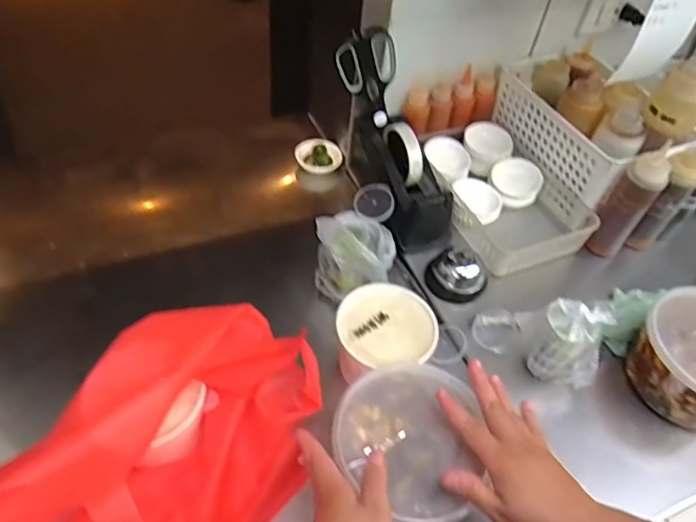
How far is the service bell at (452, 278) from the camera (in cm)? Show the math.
Opposite edges: (424, 276), (487, 276)
True span ≈ 8.3 cm
Span in the image = 487 - 424 = 63 px
Focal length ≈ 530 px
Depth = focal length · true span / span in the image = 530 · 8.3 / 63 = 69.8 cm
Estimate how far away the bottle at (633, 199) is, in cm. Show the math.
Opposite edges: (670, 141), (589, 250)
True span ≈ 18.3 cm
Span in the image = √((670 - 589)² + (250 - 141)²) = 136 px
Depth = focal length · true span / span in the image = 530 · 18.3 / 136 = 71.3 cm
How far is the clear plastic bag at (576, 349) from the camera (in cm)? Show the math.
Opposite edges: (583, 302), (553, 383)
True span ≈ 9.5 cm
Span in the image = √((583 - 553)² + (383 - 302)²) = 86 px
Depth = focal length · true span / span in the image = 530 · 9.5 / 86 = 58.5 cm
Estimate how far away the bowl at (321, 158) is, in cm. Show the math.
Opposite edges: (294, 156), (343, 156)
True span ≈ 7.9 cm
Span in the image = 343 - 294 = 49 px
Depth = focal length · true span / span in the image = 530 · 7.9 / 49 = 85.4 cm
